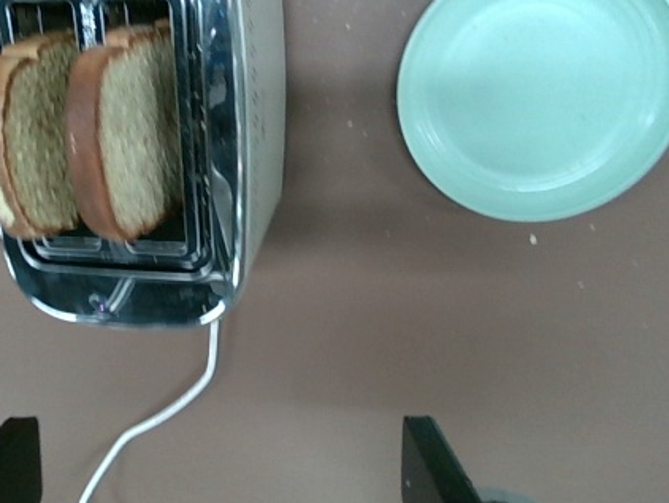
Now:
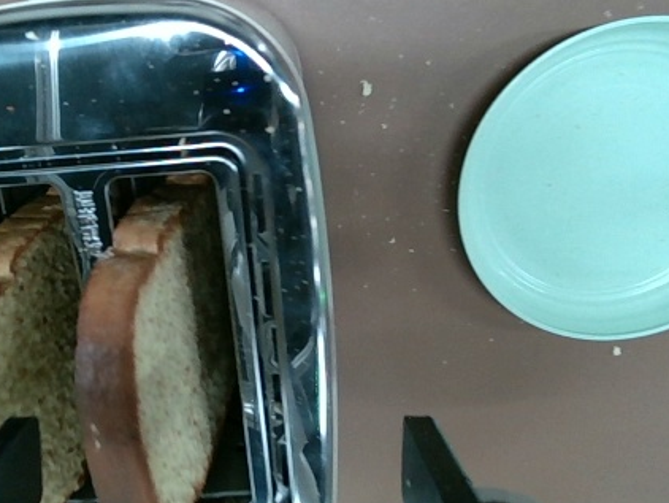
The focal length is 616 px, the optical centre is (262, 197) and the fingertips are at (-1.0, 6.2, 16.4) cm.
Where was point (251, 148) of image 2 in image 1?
out of view
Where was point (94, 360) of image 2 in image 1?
[75, 96]
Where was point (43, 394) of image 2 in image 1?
[52, 146]
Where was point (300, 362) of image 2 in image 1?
[222, 145]
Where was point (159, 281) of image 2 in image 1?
[126, 65]
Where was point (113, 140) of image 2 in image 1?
out of view
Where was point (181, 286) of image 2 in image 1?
[146, 80]
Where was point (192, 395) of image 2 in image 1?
[147, 158]
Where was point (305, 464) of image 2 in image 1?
[222, 227]
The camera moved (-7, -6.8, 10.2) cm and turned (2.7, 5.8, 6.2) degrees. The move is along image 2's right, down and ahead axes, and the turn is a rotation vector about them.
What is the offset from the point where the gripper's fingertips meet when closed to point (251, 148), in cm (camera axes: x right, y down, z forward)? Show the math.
Match in image 1: out of view, so can't triangulate
Estimated depth ≈ 19.4 cm
Right of the camera = (x − centre x) × depth ÷ focal length = (251 − 262) × 19.4 ÷ 616 = -0.3 cm
Down from the camera = (y − centre y) × depth ÷ focal length = (148 − 197) × 19.4 ÷ 616 = -1.5 cm
Offset = (right, down, depth) − fingertips = (-0.3, -1.5, 19.4) − (-1.0, 6.2, 16.4) = (0.7, -7.7, 3.0) cm
Between the fingers? no
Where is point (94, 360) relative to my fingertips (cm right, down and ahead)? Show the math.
Match in image 1: (75, 96)
Lens distortion: small
Without the rotation = (75, 96) rotated by (-2.7, -5.8, -6.2) degrees = (-3, 147)
Shift in y = 147 − 360 = -213 px
Pixels from centre = 147 − 197 = -50 px
Depth = (focal length × move down − pixels from centre × move ahead) ÷ shift = (616 × (-6.8) − (-50) × 10.2) ÷ (-213) = (-4188.8 − (-510)) ÷ (-213) = -3678.8 ÷ (-213) = 17.3 cm
Right of the camera = (x − centre x) × depth ÷ focal length = (94 − 262) × 17.3 ÷ 616 = -4.7 cm
Down from the camera = (y − centre y) × depth ÷ focal length = (360 − 197) × 17.3 ÷ 616 = 4.6 cm
Offset = (right, down, depth) − fingertips = (-4.7, 4.6, 17.3) − (-1.0, 6.2, 16.4) = (-3.7, -1.6, 0.9) cm
Between the fingers? maybe
